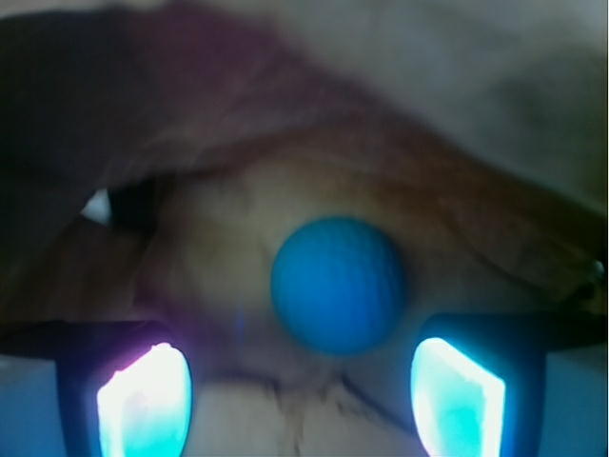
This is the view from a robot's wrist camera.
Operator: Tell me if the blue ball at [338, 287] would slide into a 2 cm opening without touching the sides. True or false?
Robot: false
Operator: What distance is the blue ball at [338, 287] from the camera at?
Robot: 8.7 cm.
